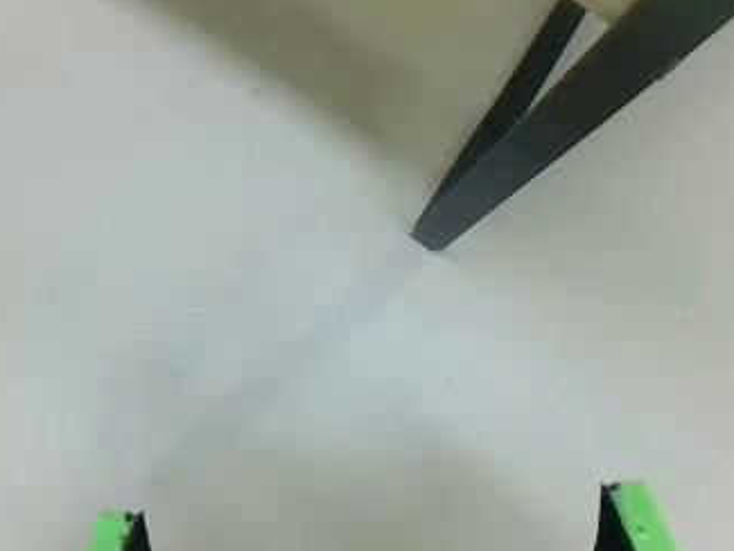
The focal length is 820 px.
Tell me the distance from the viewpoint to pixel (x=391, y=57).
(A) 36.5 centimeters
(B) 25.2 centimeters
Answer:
(B) 25.2 centimeters
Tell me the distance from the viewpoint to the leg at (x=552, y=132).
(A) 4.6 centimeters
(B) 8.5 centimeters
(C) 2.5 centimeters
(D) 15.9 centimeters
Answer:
(D) 15.9 centimeters
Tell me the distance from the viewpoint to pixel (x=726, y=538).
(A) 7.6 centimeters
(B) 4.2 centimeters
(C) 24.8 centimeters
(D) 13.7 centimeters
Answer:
(C) 24.8 centimeters
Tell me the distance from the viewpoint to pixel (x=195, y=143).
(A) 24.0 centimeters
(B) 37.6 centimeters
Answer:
(A) 24.0 centimeters
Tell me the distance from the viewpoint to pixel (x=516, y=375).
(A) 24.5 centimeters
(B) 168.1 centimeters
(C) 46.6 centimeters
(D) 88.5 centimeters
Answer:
(A) 24.5 centimeters
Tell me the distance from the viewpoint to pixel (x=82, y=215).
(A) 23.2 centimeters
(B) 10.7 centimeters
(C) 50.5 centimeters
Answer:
(A) 23.2 centimeters
